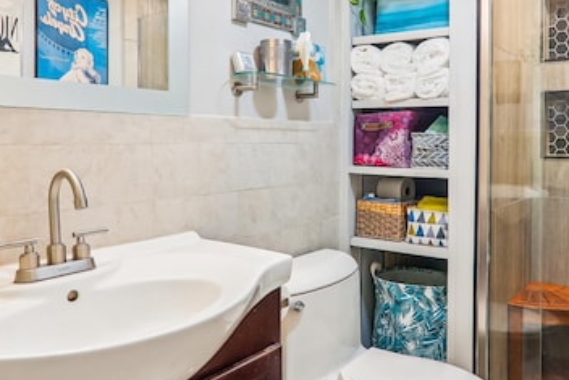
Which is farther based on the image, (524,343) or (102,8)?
(524,343)

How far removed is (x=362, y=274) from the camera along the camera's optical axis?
2.26 metres

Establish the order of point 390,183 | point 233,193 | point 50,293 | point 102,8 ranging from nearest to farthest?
point 50,293
point 102,8
point 233,193
point 390,183

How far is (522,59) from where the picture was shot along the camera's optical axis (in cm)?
187

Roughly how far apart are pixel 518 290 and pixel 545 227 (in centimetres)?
37

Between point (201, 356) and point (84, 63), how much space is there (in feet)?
2.56

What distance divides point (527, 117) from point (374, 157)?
0.65 m

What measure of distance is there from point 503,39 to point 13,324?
5.79 ft

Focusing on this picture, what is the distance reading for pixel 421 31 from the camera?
6.27ft

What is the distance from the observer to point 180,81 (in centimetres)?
153

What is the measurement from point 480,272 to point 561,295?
59cm

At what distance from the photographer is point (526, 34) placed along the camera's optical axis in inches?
74.3

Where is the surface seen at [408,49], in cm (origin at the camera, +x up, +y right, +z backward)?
(57, 50, -197)

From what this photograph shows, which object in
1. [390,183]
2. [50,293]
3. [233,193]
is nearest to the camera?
[50,293]

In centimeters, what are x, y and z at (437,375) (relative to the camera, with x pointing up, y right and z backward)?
(-62, 52, -173)

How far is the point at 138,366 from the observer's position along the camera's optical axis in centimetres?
87

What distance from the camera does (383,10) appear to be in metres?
2.08

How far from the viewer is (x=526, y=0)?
1.86 metres

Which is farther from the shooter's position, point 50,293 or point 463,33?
point 463,33

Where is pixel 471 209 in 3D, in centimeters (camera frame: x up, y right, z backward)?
(-7, 70, -184)

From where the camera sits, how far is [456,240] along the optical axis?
1882 mm

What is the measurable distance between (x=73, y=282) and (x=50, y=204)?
0.18 metres

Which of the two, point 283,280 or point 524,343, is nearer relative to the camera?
point 283,280
